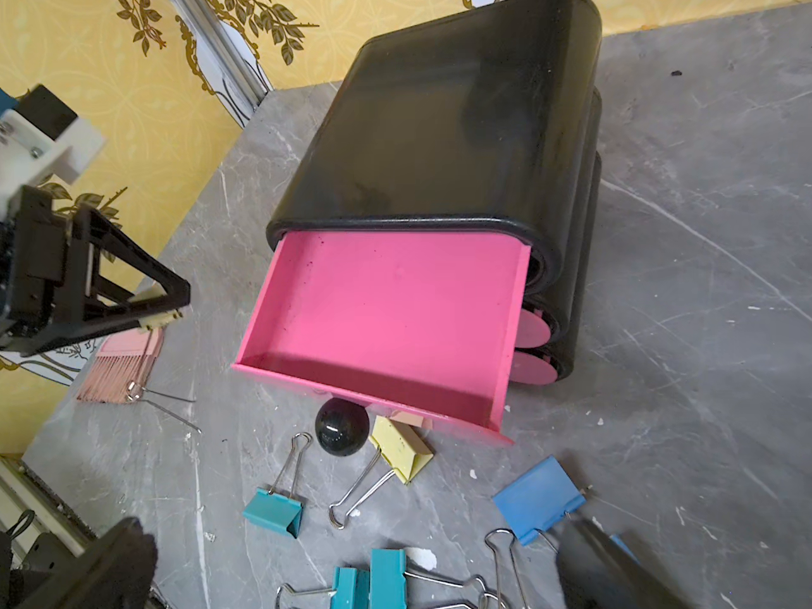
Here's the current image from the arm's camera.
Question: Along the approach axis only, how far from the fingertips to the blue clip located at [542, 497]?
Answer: 138mm

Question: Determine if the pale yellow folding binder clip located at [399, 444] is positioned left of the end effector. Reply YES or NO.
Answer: NO

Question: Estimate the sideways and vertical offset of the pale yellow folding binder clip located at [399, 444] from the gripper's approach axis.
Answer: 40mm right; 163mm down

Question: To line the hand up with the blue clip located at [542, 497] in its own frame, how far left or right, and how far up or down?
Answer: 129mm right; 150mm down

